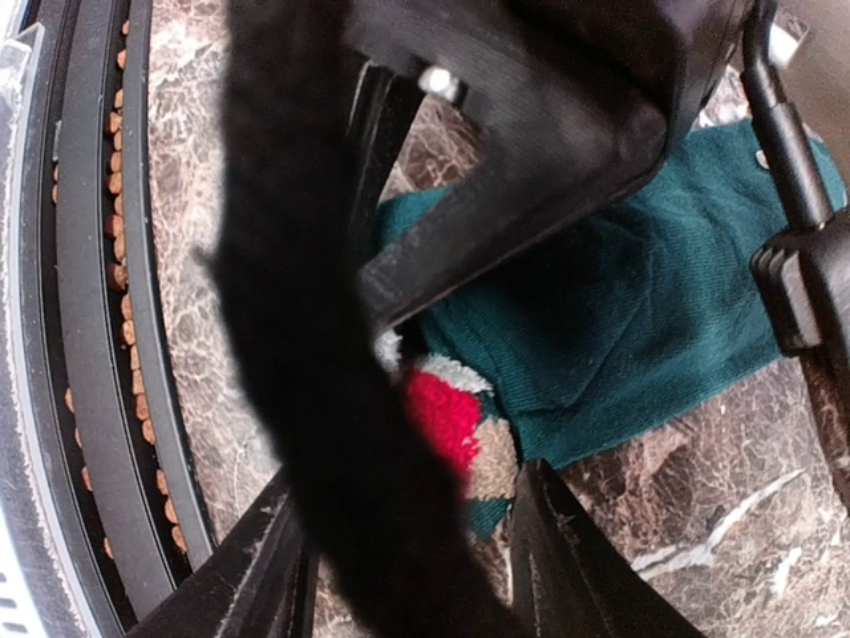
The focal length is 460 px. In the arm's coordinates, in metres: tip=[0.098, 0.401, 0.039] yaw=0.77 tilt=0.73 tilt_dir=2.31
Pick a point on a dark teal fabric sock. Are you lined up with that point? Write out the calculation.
Dark teal fabric sock: at (627, 318)
Going straight down, the gripper lands at: (415, 455)
Error right in the picture ≈ 0.055 m
Error up in the picture ≈ 0.033 m
Picture right, in the arm's axes = (cos(yaw), sin(yaw)) = (cos(0.77), sin(0.77)) = (0.718, 0.696)
Picture up, in the arm's axes = (-sin(yaw), cos(yaw)) = (-0.696, 0.718)
Move = error right · picture right + error up · picture up = 0.055 · (0.718, 0.696) + 0.033 · (-0.696, 0.718) = (0.017, 0.062) m
Goal = tip + move = (0.098, 0.401) + (0.017, 0.062) = (0.115, 0.463) m
Distance to move = √(0.017² + 0.062²) = 0.064 m
Lined up (within 0.02 m)? 0.064 ≥ 0.02, so no
